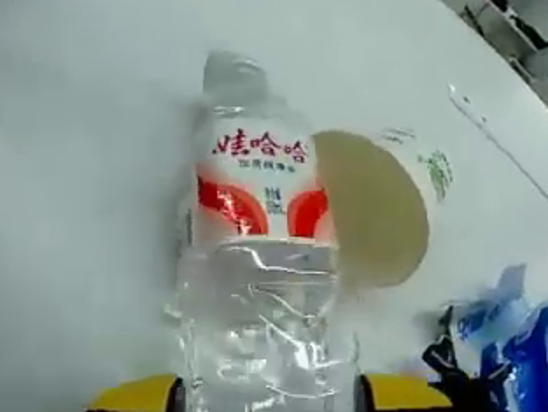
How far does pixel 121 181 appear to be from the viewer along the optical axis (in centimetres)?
15.8

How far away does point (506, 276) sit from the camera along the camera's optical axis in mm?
221

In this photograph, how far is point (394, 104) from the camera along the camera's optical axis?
1.031 feet

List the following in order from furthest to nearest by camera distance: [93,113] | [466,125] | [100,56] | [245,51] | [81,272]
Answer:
[466,125] > [245,51] > [100,56] > [93,113] > [81,272]

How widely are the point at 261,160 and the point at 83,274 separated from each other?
0.083 metres

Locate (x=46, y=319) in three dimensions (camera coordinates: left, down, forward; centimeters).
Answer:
(8.5, 4.2, 11.5)

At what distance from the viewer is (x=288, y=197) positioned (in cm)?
12.4

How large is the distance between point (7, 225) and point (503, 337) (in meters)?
0.276

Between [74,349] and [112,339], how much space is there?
0.016 metres

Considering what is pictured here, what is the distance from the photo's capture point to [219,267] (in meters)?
0.113

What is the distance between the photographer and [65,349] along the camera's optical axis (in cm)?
11.3

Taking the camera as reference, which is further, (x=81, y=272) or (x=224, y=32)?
(x=224, y=32)

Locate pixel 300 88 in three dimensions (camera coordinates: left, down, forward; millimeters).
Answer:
(-19, -85, 257)

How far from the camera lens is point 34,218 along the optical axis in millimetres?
131

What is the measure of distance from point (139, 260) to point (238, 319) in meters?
0.057

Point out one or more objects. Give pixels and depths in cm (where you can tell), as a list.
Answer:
- water bottle [259, 281]
- blue packet [540, 386]: 18.1 cm

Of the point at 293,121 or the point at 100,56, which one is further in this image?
the point at 100,56

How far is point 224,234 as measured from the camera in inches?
4.52
